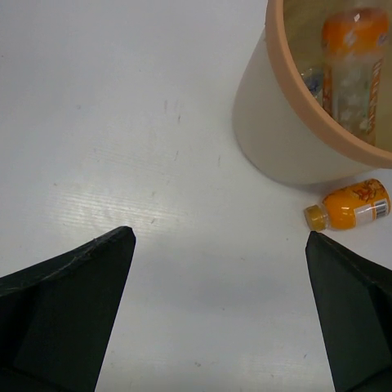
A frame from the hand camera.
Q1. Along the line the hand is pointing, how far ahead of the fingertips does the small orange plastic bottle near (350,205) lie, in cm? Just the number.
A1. 20

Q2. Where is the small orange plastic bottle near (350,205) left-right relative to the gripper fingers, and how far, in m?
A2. 0.17 right

